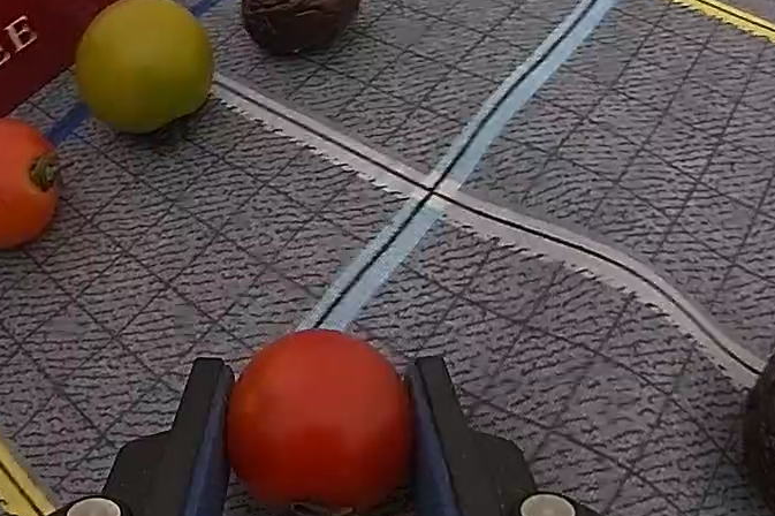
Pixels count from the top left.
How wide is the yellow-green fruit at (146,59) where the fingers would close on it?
36 mm
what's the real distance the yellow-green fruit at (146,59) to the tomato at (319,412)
103 mm
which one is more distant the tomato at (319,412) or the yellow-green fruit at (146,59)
The yellow-green fruit
